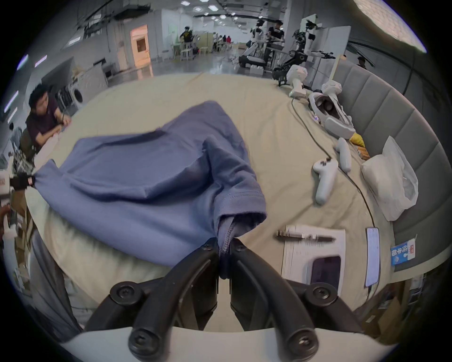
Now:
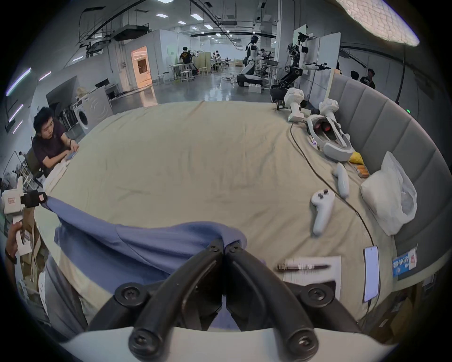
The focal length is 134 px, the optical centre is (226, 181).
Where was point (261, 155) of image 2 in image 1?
[260, 120]
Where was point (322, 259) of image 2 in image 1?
[326, 230]
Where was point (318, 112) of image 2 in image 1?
[321, 92]
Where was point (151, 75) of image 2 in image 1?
[150, 53]
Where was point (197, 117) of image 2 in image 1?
[195, 85]
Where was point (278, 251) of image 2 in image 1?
[279, 215]
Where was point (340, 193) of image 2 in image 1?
[341, 167]
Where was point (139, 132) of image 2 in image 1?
[134, 100]
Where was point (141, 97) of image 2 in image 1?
[138, 75]
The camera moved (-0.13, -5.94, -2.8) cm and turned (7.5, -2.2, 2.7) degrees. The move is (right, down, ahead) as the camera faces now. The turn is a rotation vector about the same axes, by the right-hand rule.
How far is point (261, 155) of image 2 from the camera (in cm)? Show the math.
In image 1: (260, 120)
Lens distortion: too large to triangulate
Estimated depth ≈ 42.7 cm
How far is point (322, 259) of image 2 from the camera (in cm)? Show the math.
In image 1: (326, 230)
Lens distortion: too large to triangulate
Estimated depth ≈ 21.4 cm
